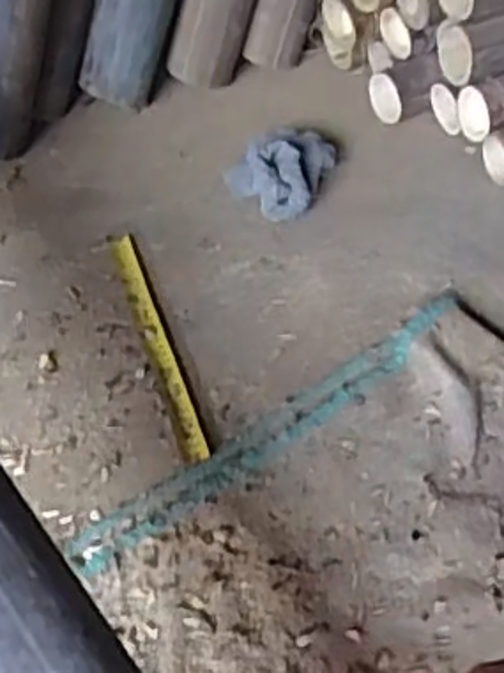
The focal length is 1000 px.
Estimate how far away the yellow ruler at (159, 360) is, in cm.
86.2
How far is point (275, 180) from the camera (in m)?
0.964
